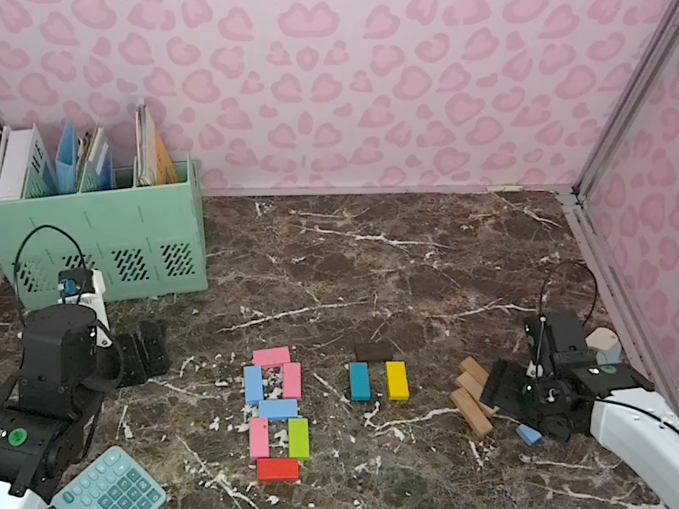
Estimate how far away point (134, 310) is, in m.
1.058
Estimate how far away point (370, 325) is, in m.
1.029
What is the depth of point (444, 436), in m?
0.903
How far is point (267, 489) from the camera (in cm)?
85.4
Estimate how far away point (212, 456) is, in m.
0.888
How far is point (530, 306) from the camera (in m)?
1.058
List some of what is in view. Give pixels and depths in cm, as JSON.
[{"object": "teal calculator", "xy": [105, 505], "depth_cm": 82.0}, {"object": "red block", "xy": [273, 469], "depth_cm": 86.7}, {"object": "dark brown block", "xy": [366, 350], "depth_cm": 99.3}, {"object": "green block", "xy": [298, 430], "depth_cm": 90.3}, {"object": "mint green file organizer", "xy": [146, 239], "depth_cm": 95.4}]
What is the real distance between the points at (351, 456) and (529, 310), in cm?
43.1
